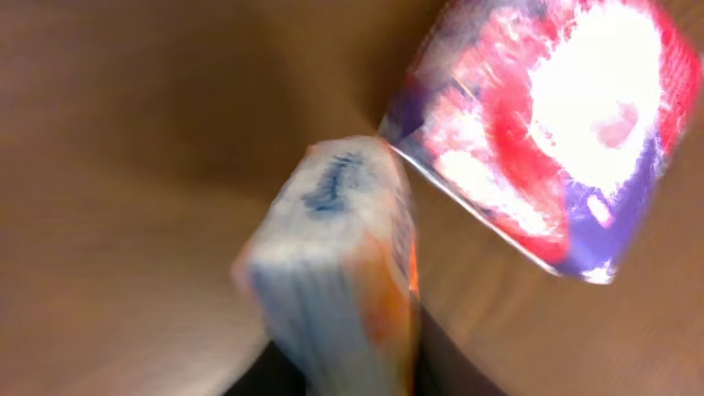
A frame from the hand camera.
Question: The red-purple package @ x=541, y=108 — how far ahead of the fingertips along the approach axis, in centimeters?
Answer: 7.1

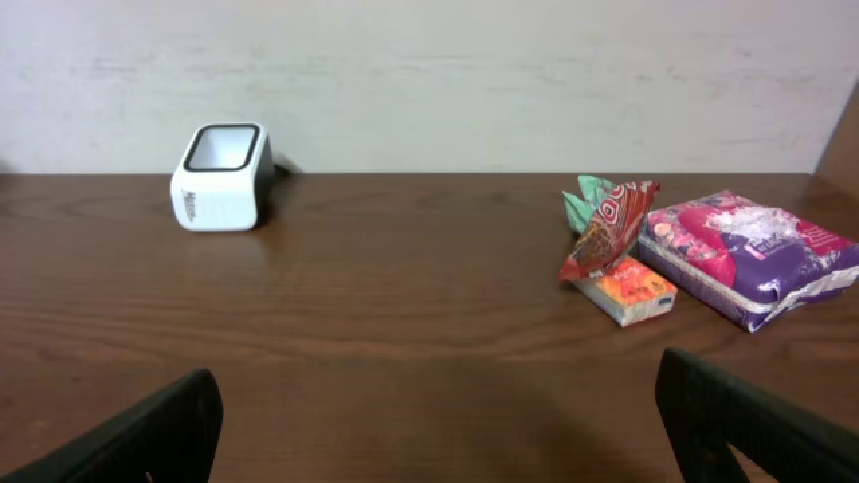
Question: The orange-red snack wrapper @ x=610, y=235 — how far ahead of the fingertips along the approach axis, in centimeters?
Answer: 27.2

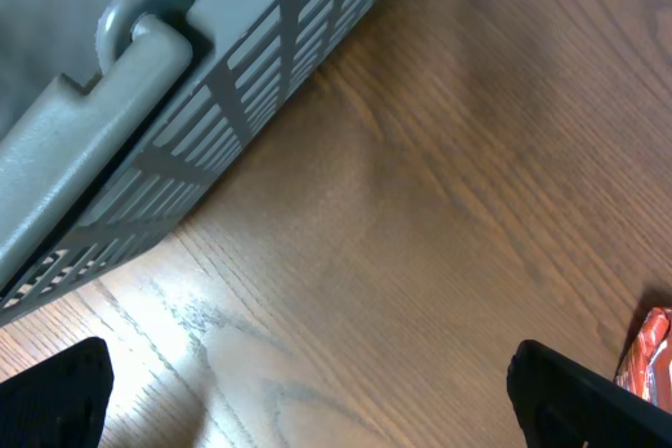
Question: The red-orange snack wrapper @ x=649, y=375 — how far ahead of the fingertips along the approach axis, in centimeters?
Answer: 16.8

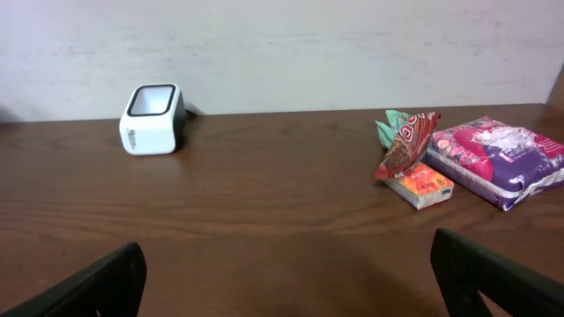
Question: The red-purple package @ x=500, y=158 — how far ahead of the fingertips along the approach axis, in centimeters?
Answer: 23.3

